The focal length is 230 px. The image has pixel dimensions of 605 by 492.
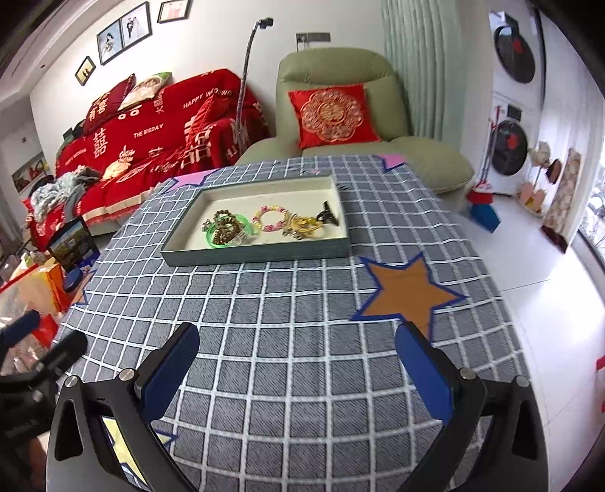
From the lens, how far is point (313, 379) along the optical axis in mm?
208

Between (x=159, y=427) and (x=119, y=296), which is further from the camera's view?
(x=119, y=296)

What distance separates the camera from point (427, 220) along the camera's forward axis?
0.37 m

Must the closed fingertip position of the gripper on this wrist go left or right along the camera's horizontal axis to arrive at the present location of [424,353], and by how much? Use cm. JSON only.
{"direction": "right", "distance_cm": 5.1}

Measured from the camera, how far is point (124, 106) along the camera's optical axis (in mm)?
1185

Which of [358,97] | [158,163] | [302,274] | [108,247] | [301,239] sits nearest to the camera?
[302,274]

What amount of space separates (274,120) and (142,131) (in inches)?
42.65

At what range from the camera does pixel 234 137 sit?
3.242 ft

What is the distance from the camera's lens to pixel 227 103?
46.58 inches

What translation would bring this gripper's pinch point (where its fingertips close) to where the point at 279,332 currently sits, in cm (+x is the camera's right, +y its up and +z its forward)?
(-2.0, -4.6, 12.3)

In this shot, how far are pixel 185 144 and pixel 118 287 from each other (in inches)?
57.40

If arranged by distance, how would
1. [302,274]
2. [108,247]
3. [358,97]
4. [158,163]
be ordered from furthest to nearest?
[158,163] → [358,97] → [108,247] → [302,274]

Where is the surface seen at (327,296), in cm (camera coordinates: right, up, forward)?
(3.8, -4.6, 28.0)

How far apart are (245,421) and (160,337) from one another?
6.27 inches

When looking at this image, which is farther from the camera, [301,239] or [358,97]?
[358,97]

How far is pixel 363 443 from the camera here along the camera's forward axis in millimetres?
154

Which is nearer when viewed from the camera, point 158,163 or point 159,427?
point 159,427

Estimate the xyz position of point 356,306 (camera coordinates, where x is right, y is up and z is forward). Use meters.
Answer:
(0.071, -0.056, 0.265)

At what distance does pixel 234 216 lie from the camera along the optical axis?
0.38 metres

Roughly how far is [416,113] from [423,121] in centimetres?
8.6

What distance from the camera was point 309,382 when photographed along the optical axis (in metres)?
0.21

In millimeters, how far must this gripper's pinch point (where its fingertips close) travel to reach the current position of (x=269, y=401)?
125

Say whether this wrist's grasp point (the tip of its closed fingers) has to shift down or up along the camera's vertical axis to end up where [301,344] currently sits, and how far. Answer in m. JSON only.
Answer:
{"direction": "down", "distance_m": 0.056}

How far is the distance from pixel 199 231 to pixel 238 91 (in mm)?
1480

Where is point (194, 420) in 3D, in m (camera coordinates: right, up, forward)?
(-0.105, -0.166, 0.179)

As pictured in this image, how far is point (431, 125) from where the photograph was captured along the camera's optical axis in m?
0.96

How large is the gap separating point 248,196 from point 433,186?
0.69m
